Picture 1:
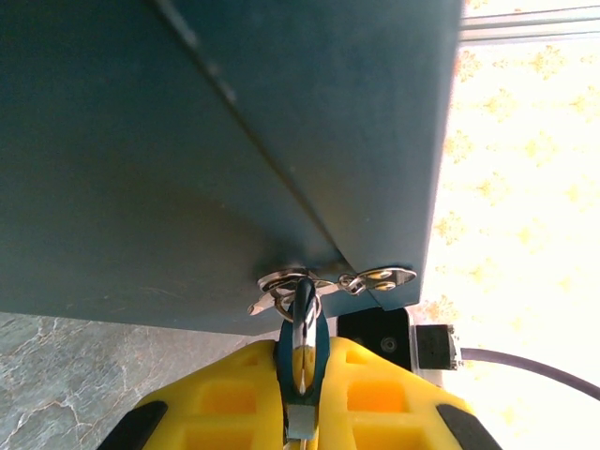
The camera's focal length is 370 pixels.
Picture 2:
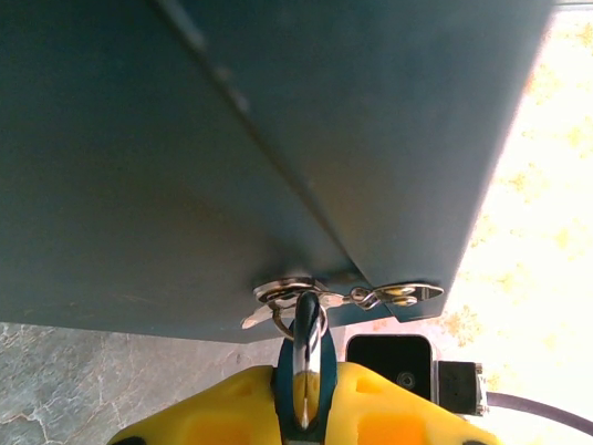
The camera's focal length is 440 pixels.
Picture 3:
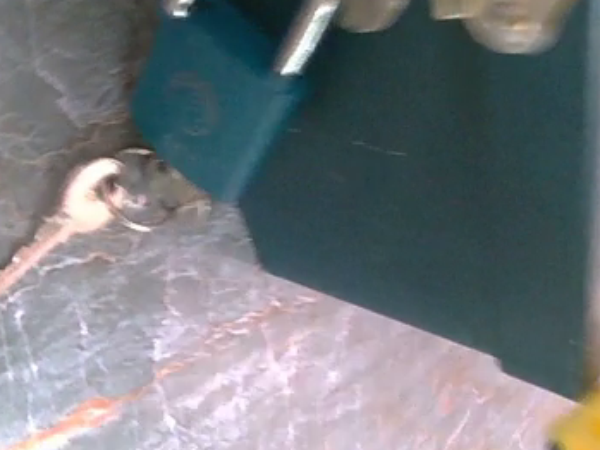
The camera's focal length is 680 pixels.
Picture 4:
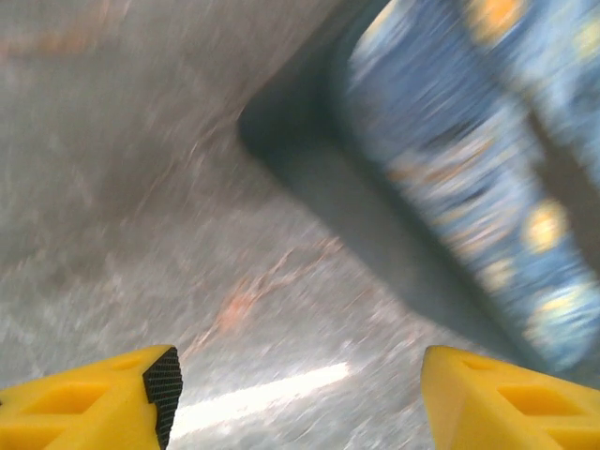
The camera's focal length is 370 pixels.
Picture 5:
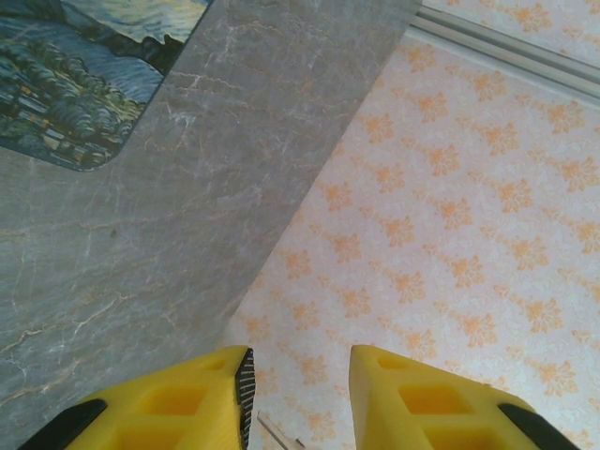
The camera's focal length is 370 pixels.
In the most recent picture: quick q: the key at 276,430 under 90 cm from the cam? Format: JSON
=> {"estimate": true}
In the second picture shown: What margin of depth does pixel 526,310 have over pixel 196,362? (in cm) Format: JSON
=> {"estimate_cm": 37.3}
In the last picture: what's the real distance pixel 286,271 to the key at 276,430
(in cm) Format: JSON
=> {"estimate_cm": 27.1}
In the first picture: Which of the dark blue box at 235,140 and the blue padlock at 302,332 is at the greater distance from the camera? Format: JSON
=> {"estimate": "blue padlock"}
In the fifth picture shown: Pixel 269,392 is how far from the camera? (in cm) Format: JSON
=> {"estimate_cm": 65.2}
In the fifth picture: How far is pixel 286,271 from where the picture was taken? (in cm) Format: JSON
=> {"estimate_cm": 66.7}
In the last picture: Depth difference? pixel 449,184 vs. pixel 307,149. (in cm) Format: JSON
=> {"estimate_cm": 10.1}
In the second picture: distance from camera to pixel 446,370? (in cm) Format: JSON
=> {"estimate_cm": 20.0}
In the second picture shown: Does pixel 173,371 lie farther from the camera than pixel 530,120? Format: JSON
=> {"estimate": false}
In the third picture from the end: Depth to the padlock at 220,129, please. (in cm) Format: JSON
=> {"estimate_cm": 10.5}
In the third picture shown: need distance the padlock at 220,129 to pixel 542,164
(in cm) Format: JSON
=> {"estimate_cm": 4.7}
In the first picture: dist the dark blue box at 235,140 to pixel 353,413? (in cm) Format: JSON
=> {"estimate_cm": 4.7}
